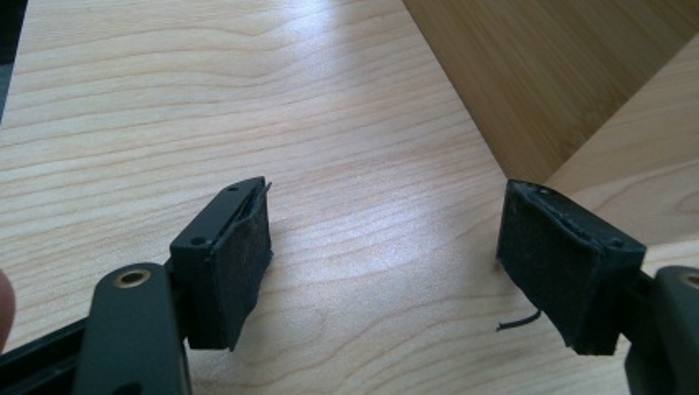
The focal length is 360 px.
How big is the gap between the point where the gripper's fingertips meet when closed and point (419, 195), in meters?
0.014

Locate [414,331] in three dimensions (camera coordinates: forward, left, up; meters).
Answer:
(0.096, -0.017, -0.036)

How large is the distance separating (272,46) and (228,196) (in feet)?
0.300

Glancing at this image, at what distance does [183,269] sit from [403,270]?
62 mm

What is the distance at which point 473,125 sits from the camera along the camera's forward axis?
0.435 ft

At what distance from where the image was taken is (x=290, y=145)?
4.88 inches

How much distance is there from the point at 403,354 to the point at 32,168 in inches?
5.06

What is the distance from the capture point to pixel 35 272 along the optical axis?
9.9cm

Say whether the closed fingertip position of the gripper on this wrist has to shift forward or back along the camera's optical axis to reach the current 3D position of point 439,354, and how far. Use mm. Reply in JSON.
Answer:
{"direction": "back", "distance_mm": 18}

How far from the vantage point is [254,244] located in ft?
0.261

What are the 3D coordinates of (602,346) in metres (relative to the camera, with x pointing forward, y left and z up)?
(0.067, -0.047, -0.028)

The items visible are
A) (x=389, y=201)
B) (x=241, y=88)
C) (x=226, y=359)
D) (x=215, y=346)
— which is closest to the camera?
(x=215, y=346)

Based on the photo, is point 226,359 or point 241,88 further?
point 241,88

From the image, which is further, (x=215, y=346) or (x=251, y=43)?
(x=251, y=43)

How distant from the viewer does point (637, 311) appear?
0.201 ft

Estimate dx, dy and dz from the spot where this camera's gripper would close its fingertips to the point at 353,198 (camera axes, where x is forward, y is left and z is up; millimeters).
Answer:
(4, 9, 2)

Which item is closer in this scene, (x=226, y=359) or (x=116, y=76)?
(x=226, y=359)

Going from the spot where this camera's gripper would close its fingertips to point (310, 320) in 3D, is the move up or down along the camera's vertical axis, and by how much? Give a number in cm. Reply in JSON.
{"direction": "down", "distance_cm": 3.1}

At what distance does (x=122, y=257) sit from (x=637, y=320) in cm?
12.2

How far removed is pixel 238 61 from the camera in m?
0.142

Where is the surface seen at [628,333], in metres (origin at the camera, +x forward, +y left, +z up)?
(0.063, -0.050, -0.024)

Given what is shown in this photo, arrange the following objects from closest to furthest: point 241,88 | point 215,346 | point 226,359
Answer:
point 215,346 → point 226,359 → point 241,88

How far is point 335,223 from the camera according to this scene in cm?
11.1

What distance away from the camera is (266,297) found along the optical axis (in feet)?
0.324

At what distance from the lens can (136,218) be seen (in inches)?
4.25

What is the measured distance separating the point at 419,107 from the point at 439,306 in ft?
0.242

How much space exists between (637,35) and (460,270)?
7.0 cm
